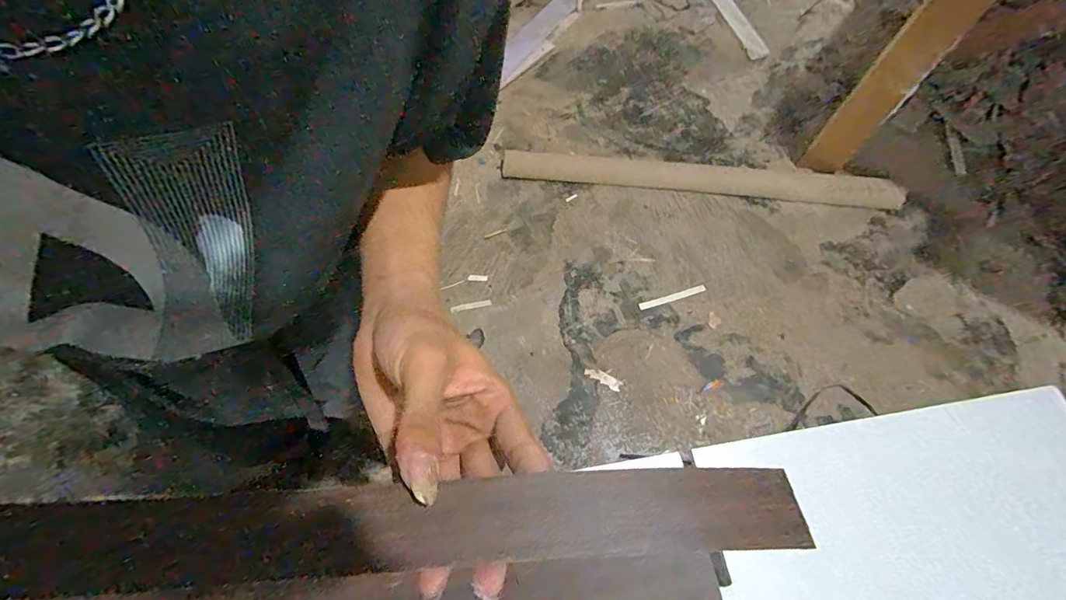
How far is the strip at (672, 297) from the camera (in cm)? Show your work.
Endpoints: (638, 308), (706, 287)
True span ~ 20.2 cm
Span in pixels = sqrt((706 - 638)**2 + (308 - 287)**2) = 71 px
Focal length ~ 460 px
Depth = focal length * true span / span in pixels = 460 * 20.2 / 71 = 130.9 cm
